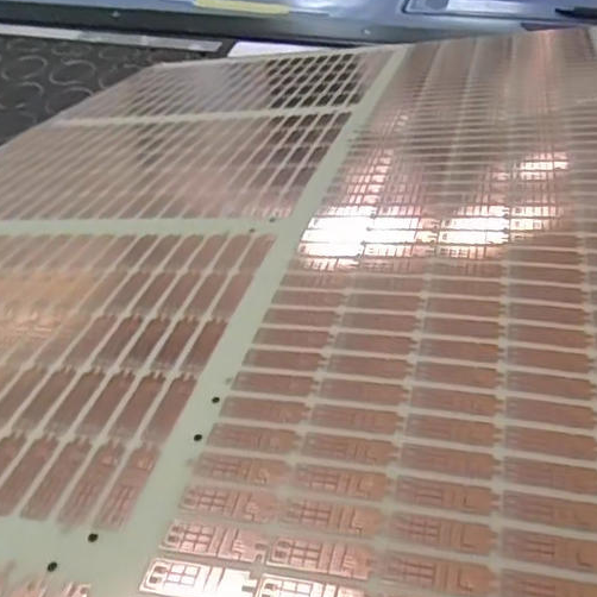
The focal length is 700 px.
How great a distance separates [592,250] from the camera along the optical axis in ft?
0.67

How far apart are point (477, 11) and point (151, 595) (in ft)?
2.09

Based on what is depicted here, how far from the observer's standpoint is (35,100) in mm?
641

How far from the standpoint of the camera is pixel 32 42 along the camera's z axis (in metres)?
0.72

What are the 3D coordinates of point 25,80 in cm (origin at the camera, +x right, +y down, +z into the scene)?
(-24.9, -20.4, 66.5)

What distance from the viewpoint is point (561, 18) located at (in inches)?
24.12

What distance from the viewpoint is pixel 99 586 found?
0.15 m

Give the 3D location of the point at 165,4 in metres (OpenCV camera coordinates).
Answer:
(-0.139, -0.315, 0.742)

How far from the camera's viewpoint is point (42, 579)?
14.9 cm

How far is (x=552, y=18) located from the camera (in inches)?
24.27

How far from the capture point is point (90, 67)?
2.198ft

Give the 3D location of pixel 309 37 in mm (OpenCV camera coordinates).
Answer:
(12, -246, 642)

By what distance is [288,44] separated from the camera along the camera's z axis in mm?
639
